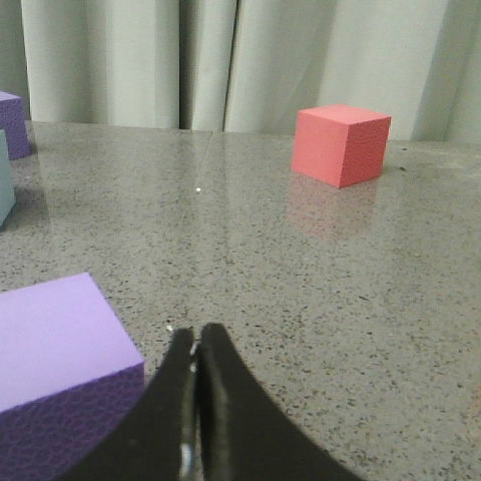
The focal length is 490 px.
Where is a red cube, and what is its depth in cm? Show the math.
Position in the image: (340, 139)
Edge pixels: (294, 137), (383, 154)
Size in pixels = sqrt((383 - 294)**2 + (154 - 137)**2) = 91 px
Actual size ~ 8.4 cm
Distance from the camera = focal length * actual size / size in pixels = 490 * 8.4 / 91 = 45.2 cm
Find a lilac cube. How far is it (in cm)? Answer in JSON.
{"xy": [33, 370], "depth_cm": 15.0}
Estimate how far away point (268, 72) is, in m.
0.597
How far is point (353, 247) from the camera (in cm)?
35.3
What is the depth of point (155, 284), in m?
0.303
